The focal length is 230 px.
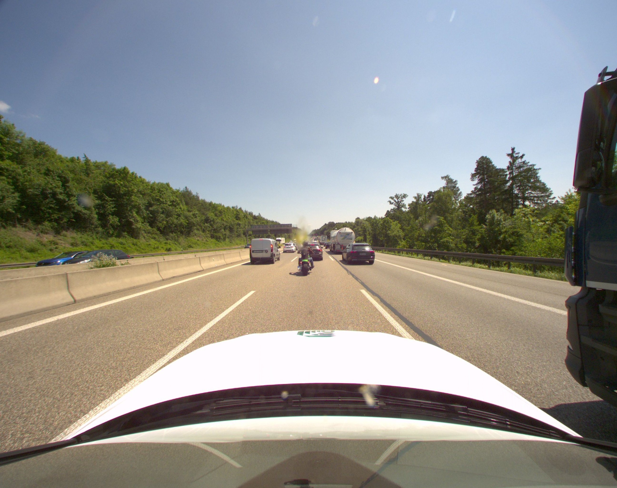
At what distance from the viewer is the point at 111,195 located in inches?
1676

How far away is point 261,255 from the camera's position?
53.7ft

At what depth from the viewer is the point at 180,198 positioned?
68215 millimetres

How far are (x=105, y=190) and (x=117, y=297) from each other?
46.2 metres

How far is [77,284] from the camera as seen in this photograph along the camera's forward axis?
645 cm

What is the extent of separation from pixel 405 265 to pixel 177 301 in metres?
12.5

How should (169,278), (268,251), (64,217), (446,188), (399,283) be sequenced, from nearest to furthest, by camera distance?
(399,283)
(169,278)
(268,251)
(64,217)
(446,188)

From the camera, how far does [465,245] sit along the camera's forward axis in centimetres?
3936

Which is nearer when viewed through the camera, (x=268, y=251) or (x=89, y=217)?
(x=268, y=251)

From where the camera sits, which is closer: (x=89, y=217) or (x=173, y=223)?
(x=89, y=217)

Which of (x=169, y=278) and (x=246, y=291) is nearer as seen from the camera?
(x=246, y=291)

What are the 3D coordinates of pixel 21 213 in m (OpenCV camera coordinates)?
(-37.46, -3.74, 29.63)

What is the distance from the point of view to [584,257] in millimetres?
1960

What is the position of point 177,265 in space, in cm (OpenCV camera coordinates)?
(-650, 107, 1106)

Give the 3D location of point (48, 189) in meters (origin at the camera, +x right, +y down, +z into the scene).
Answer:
(-35.28, -6.94, 30.78)

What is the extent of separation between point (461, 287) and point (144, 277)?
11413 mm

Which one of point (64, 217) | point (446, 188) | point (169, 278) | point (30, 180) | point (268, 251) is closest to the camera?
point (169, 278)

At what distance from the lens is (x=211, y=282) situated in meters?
9.32

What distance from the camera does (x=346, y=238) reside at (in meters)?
28.8

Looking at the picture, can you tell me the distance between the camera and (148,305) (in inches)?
233

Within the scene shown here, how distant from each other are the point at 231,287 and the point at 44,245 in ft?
122

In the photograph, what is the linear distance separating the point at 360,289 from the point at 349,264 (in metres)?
8.53

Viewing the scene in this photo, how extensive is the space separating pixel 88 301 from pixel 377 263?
573 inches
